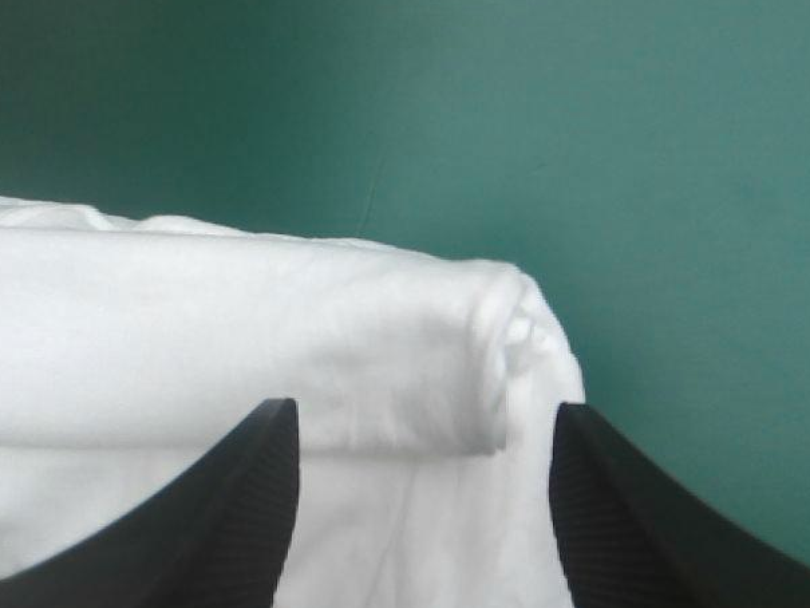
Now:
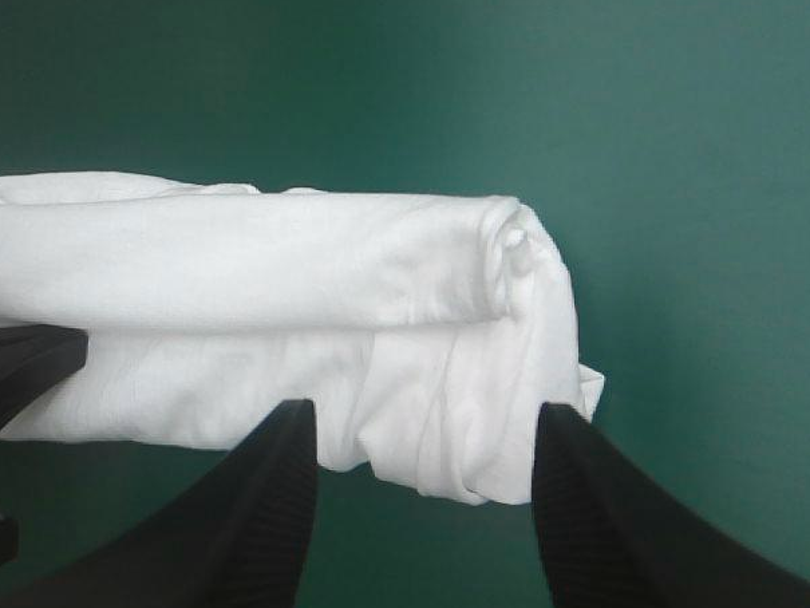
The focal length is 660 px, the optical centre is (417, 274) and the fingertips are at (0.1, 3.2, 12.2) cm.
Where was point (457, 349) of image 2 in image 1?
[419, 480]
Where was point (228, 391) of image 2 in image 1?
[67, 519]
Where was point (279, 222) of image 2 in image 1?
[141, 282]
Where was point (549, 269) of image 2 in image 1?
[555, 367]
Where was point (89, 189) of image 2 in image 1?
out of view
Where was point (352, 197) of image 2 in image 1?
[257, 246]
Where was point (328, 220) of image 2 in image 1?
[220, 283]
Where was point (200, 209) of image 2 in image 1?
[5, 253]
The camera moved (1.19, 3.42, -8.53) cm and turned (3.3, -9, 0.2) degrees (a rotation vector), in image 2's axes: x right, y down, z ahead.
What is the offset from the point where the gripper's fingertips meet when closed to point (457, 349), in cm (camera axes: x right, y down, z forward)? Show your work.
In image 1: (419, 480)
Lens distortion: small
With the camera's turn undone = (419, 480) rotated by (-3.3, 9, -0.2) degrees = (526, 525)
Shift in y = 525 - 349 = 176 px
Pixels from centre = 525 - 274 = 251 px
Depth = (focal length · move down - pixels from centre · move ahead) / shift = (660 · 3.42 - 251 · (-8.53)) / 176 = (2257.2 - (-2141.03)) / 176 = 4398.23 / 176 = 25.0 cm
Right of the camera = (x - centre x) · depth / focal length = (457 - 417) · 25.0 / 660 = 1.5 cm
Down from the camera = (y - centre y) · depth / focal length = (349 - 274) · 25.0 / 660 = 2.8 cm
Offset = (right, down, depth) - fingertips = (1.5, 2.8, 25.0) - (0.1, 3.2, 12.2) = (1.4, -0.4, 12.8) cm
Between the fingers? no
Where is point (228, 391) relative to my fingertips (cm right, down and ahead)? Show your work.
In image 1: (67, 519)
Lens distortion: small
With the camera's turn undone = (67, 519) rotated by (-3.3, 9, -0.2) degrees = (185, 546)
Shift in y = 546 - 391 = 155 px
Pixels from centre = 546 - 274 = 272 px
Depth = (focal length · move down - pixels from centre · move ahead) / shift = (660 · 3.42 - 272 · (-8.53)) / 155 = (2257.2 - (-2320.16)) / 155 = 4577.36 / 155 = 29.5 cm
Right of the camera = (x - centre x) · depth / focal length = (228 - 417) · 29.5 / 660 = -8.4 cm
Down from the camera = (y - centre y) · depth / focal length = (391 - 274) · 29.5 / 660 = 5.2 cm
Offset = (right, down, depth) - fingertips = (-8.4, 5.2, 29.5) - (0.1, 3.2, 12.2) = (-8.5, 2.0, 17.3) cm
Between the fingers? no
